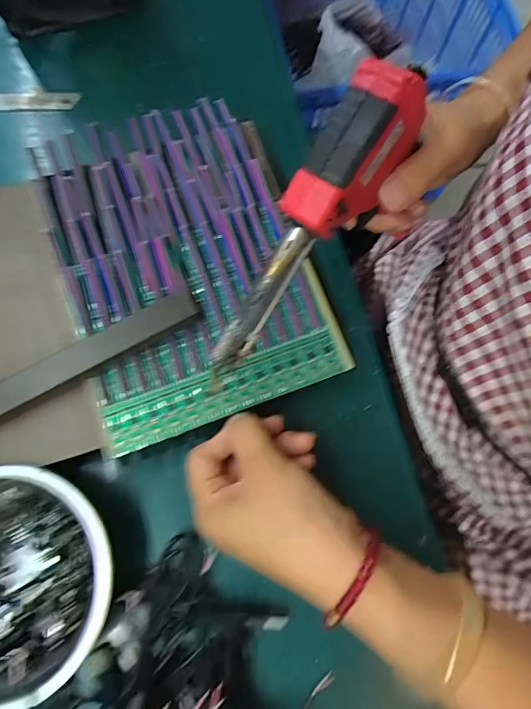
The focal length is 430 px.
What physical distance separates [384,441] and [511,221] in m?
0.16

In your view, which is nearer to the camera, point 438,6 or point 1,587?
point 1,587

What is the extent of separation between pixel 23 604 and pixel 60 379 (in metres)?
0.14

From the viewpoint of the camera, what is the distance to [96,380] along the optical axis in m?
0.28

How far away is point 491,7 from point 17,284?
1204 millimetres

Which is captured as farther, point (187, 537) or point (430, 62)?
point (430, 62)

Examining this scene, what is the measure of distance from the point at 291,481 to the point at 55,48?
0.43 meters

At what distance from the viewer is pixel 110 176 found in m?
0.30

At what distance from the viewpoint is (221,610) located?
26.4 centimetres

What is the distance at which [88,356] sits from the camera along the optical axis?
261mm

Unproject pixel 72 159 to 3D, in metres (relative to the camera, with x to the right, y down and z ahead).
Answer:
(-0.140, -0.141, 0.313)

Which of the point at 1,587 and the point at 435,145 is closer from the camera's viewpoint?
the point at 435,145

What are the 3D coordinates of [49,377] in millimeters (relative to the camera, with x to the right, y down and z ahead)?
(-130, 14, 259)

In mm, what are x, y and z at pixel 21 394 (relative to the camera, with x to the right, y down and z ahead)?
(-145, 24, 257)

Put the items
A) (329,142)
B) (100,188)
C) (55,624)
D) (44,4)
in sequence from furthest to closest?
(44,4)
(100,188)
(55,624)
(329,142)

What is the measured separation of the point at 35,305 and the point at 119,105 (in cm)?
21.2

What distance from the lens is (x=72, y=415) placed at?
0.28m

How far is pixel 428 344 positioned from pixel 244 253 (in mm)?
174

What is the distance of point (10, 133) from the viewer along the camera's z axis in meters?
0.36

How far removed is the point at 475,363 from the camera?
26.0cm

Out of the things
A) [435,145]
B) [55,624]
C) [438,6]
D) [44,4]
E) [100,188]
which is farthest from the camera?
[438,6]

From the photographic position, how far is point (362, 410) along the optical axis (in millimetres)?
306

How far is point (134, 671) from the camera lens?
236 mm
